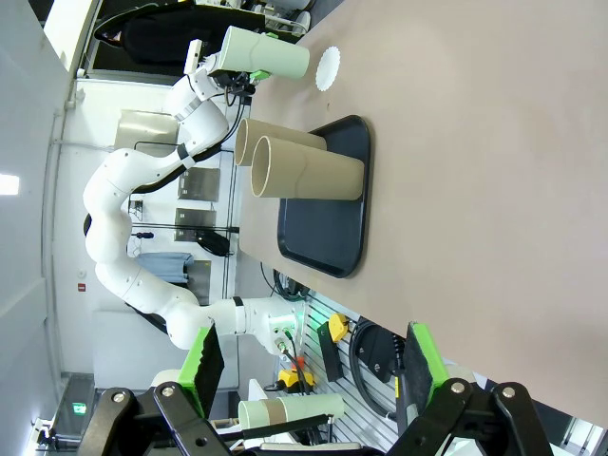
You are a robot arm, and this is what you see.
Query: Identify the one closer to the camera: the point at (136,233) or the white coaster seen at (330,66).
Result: The white coaster seen at (330,66).
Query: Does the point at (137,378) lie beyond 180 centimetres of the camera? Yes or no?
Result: Yes.
